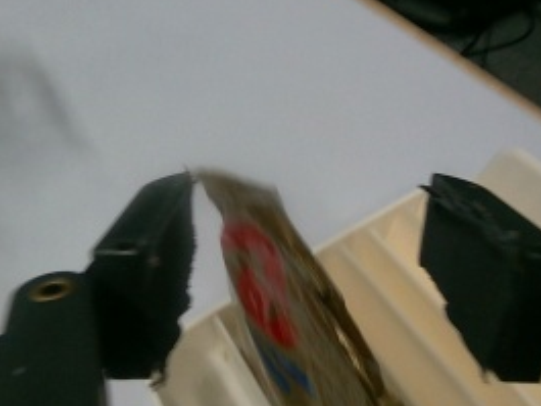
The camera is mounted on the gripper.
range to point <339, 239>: 10.4 inches.
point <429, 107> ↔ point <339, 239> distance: 8.6 inches.
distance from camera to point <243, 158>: 14.7 inches.
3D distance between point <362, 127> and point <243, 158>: 4.4 inches.
